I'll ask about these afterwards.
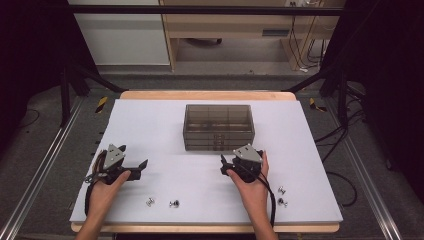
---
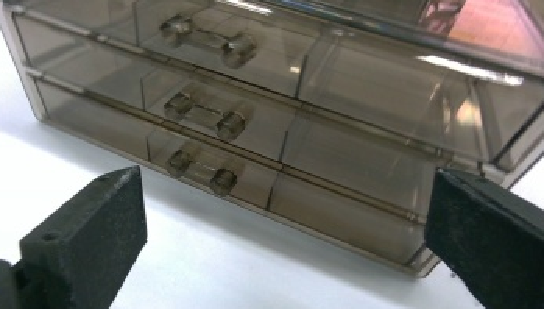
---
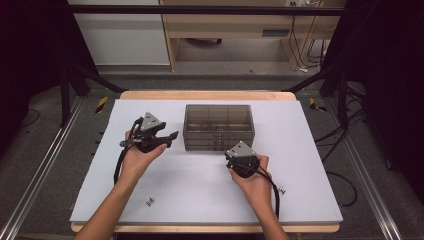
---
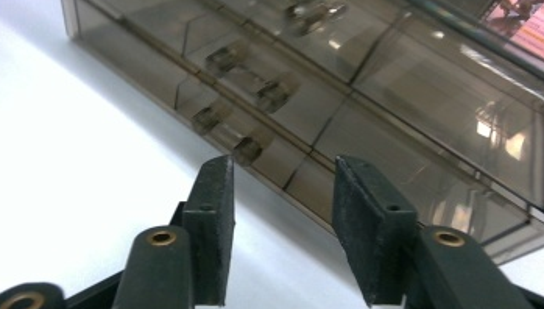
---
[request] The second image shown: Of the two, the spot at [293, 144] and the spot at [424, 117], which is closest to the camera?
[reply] The spot at [424, 117], I think.
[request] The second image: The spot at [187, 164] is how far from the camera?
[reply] Estimated at 17.1 centimetres.
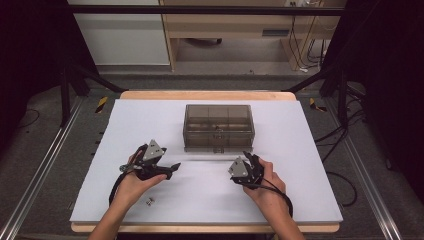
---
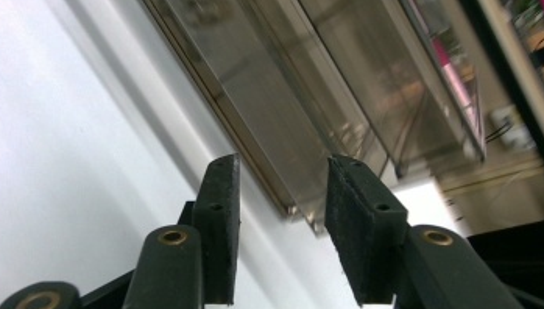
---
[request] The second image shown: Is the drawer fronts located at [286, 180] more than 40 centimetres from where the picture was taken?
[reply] No.
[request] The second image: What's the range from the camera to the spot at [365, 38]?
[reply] About 10.9 centimetres.
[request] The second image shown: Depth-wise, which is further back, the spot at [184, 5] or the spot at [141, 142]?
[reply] The more distant is the spot at [141, 142].
